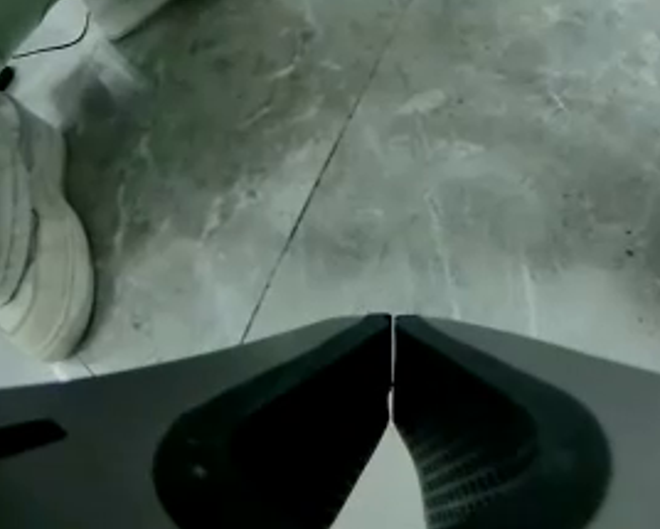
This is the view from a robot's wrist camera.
* **distance from the pale shoe near column 45, row 244 to the point at column 277, row 134:** 19.8 centimetres
* **range to the pale shoe near column 45, row 244:** 26.0 centimetres
* **depth reading for the point at column 70, row 210:** 30.0 centimetres
* **the point at column 116, row 153 rearward offset from the point at column 496, row 109:** 12.7 centimetres
* **est. distance the point at column 116, row 153 to the point at column 488, row 175:** 31.8 centimetres
* **distance camera to the point at column 277, row 134:** 24.9 centimetres
